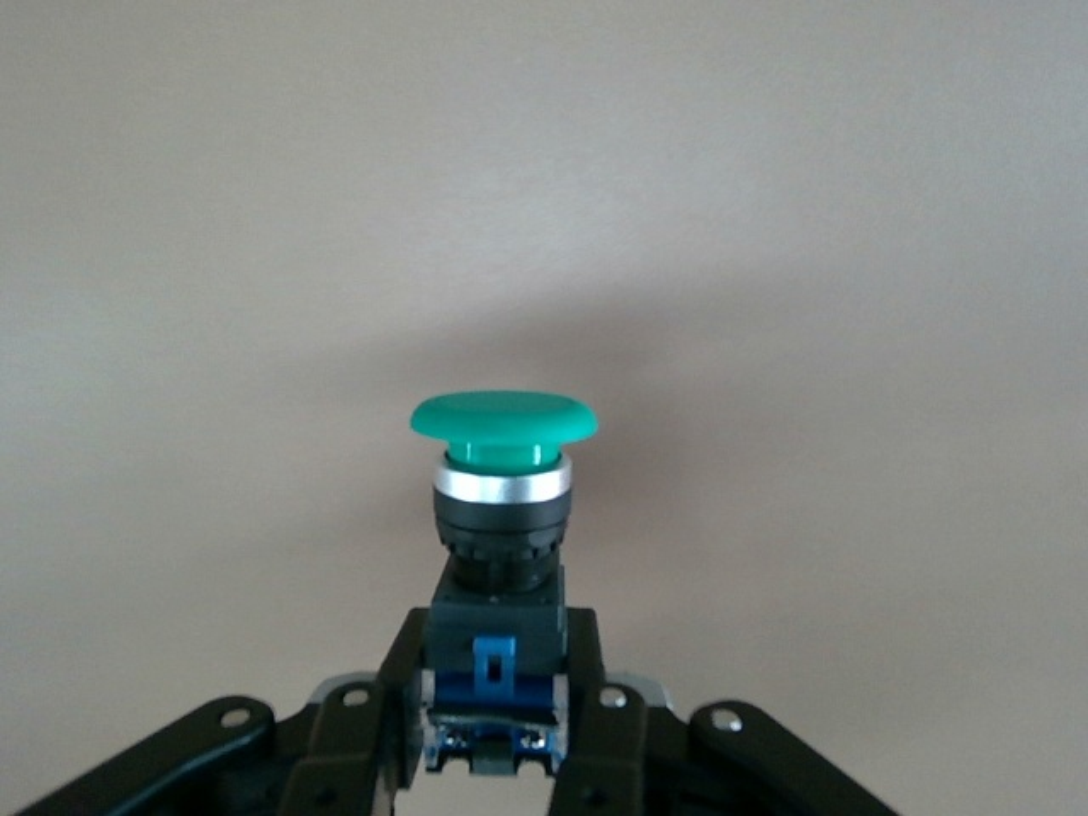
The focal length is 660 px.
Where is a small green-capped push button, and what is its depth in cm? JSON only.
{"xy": [500, 432], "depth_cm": 13.0}
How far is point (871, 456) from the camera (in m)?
0.354
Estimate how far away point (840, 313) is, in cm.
33.9
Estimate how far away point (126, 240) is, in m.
0.336
